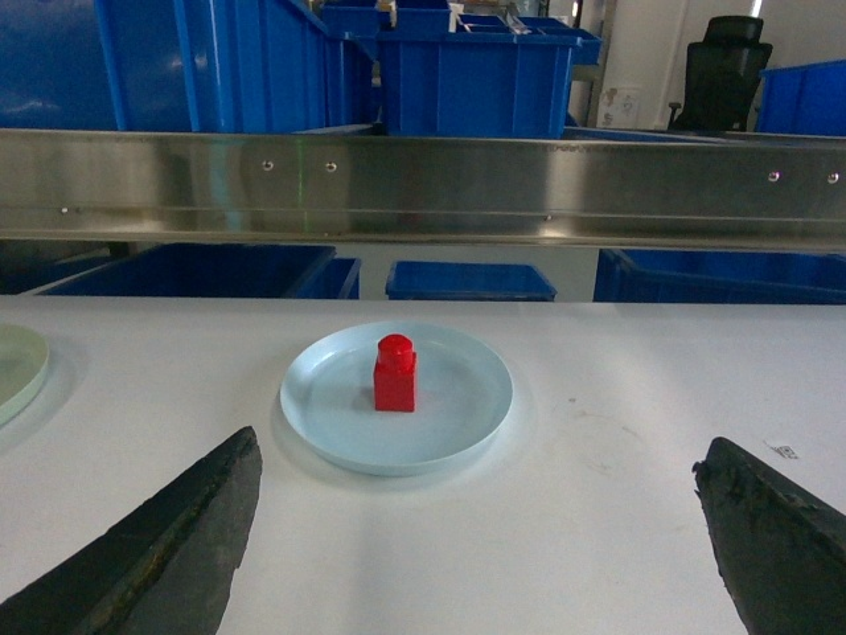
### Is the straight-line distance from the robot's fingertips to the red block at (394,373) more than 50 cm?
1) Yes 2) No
2) No

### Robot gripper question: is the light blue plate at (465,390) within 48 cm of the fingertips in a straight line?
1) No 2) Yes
2) Yes

